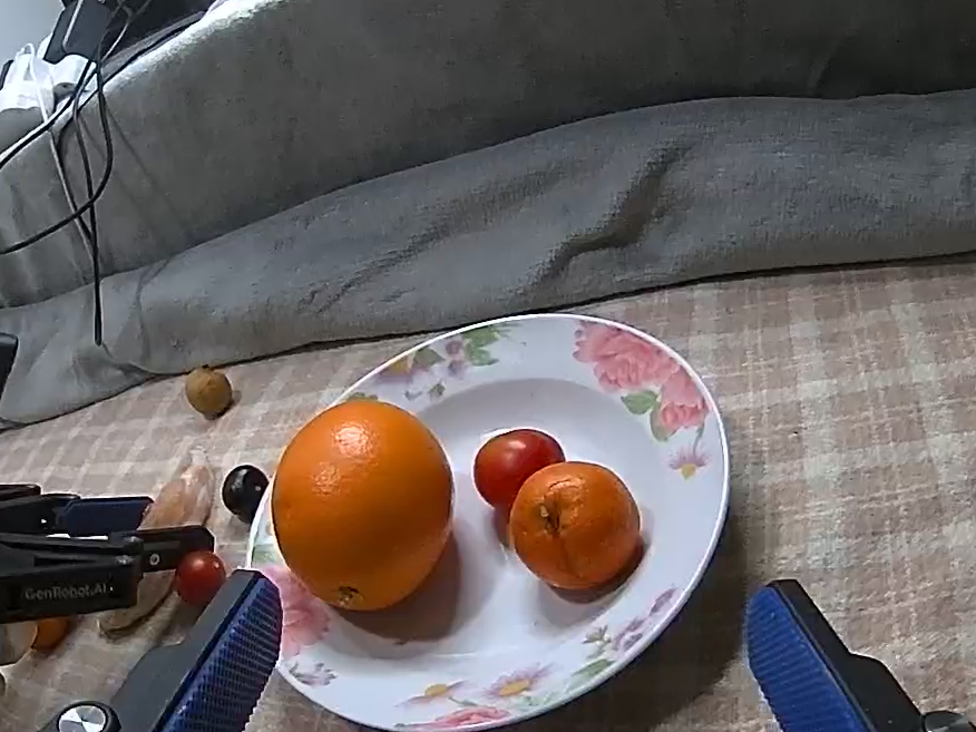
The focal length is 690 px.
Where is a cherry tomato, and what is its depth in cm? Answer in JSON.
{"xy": [198, 574], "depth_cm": 26.9}
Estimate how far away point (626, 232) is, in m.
0.325
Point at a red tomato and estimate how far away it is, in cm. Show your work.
Pixel: (507, 458)
Edges: (478, 490), (545, 433)
Size in pixels = √((545 − 478)² + (490 − 433)²) = 88 px
Physical size ≈ 3.1 cm
Distance = focal length × physical size / size in pixels = 690 × 3.1 / 88 = 24.3 cm
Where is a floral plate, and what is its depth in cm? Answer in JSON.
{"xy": [482, 650], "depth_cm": 21.2}
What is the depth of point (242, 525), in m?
0.309
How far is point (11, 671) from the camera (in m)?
0.276
